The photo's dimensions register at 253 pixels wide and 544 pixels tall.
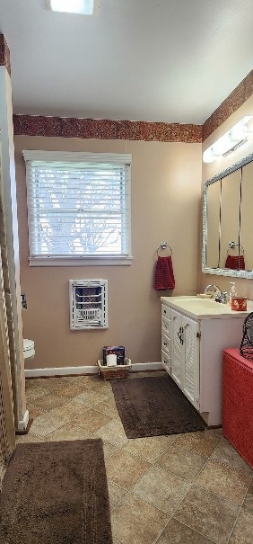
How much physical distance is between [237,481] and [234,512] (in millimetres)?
218

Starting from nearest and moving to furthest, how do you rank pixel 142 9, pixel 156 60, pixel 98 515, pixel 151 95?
pixel 98 515
pixel 142 9
pixel 156 60
pixel 151 95

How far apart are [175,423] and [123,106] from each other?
107 inches

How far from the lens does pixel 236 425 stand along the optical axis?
182 centimetres

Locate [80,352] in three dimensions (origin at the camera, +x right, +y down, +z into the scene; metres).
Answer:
(-0.49, 0.86, 3.02)

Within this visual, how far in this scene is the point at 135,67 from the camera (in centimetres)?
220

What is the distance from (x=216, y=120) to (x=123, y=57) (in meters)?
1.12

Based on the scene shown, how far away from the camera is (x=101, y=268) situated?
3.03 meters

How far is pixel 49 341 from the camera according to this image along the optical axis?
2965mm

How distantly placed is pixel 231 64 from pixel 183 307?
1.79 meters

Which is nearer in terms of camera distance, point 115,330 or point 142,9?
point 142,9

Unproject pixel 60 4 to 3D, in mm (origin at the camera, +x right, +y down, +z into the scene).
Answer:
(-353, -1414, 1628)

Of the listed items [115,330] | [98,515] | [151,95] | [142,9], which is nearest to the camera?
[98,515]

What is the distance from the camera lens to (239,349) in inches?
79.2

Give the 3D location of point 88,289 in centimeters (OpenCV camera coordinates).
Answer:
(-40, 19, 299)

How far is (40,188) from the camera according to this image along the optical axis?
290cm

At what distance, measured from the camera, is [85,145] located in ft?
9.66

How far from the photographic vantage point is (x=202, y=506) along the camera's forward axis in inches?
54.8

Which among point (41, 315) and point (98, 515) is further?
point (41, 315)

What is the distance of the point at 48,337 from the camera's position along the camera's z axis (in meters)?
2.96

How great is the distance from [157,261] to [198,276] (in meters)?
0.50

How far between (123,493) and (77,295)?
183 centimetres
